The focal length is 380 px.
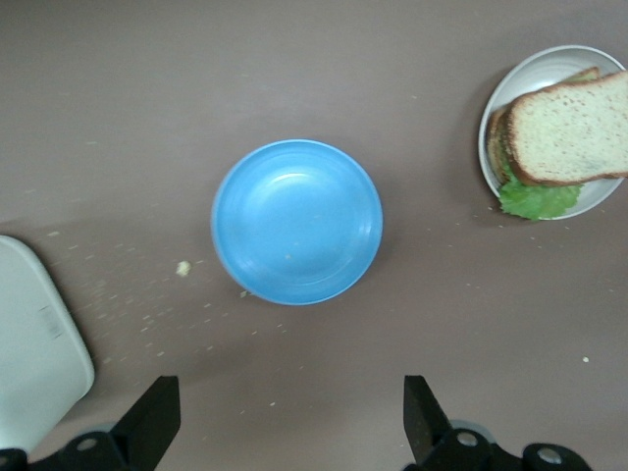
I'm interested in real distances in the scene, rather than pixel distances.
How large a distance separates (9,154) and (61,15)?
0.165 m

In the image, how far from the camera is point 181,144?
44.3cm

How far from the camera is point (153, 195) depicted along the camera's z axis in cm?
45.4

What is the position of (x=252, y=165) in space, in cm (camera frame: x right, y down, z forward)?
(-7.4, -8.5, 43.7)

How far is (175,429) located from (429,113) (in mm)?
427

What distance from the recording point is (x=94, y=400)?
1.673 ft

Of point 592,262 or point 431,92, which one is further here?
point 592,262

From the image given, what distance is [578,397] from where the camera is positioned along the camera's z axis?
0.560 metres

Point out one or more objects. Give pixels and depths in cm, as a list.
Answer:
- top bread slice (574, 129): 43.6 cm
- beige plate (524, 81): 44.3 cm

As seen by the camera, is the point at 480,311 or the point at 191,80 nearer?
the point at 191,80

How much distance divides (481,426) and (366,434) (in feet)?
0.566

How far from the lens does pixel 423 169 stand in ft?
1.540

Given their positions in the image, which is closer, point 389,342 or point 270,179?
point 270,179

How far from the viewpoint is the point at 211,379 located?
51.4cm

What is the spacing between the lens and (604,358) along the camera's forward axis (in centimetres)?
54.7

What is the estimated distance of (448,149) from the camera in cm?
46.6

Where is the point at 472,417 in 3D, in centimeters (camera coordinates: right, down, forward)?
(22.9, 26.2, 55.6)

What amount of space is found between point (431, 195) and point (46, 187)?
18.22 inches
